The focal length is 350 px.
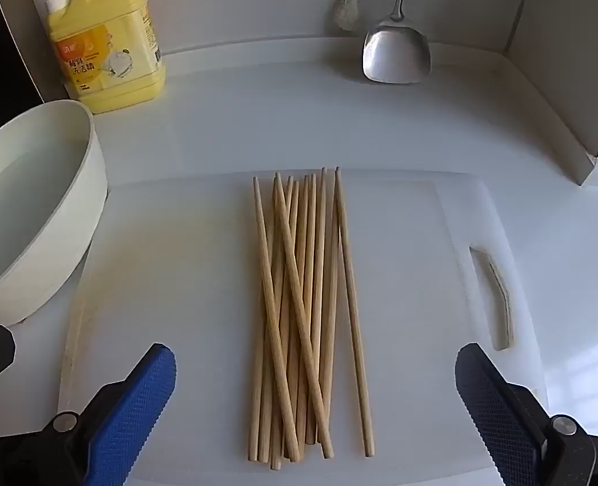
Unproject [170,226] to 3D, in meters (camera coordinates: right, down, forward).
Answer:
(-0.116, -0.016, 0.303)

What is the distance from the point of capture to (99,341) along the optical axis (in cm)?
24.5

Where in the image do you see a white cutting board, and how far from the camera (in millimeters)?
(177, 269), 278 millimeters

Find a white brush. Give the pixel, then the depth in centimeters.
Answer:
(347, 12), 40.8 centimeters

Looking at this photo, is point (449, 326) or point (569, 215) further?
point (569, 215)

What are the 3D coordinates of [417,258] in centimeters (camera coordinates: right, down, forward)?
(9.7, 1.2, 27.7)

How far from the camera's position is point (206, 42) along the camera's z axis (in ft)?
1.479

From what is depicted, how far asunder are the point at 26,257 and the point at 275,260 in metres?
0.206

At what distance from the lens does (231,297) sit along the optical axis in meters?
0.262

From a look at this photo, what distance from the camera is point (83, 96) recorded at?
40.2 centimetres

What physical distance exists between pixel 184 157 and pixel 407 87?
0.307m

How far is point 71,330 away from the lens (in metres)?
0.250

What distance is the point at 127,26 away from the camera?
33.5cm

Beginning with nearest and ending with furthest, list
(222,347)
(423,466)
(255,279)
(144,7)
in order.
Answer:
(423,466), (222,347), (255,279), (144,7)

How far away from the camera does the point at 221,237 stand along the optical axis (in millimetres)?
293

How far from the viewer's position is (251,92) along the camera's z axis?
432mm

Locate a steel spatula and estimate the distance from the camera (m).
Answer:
(397, 46), 0.393 m

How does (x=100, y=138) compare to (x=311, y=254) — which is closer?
(x=311, y=254)

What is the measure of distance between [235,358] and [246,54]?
428mm

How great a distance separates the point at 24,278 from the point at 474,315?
36.8cm
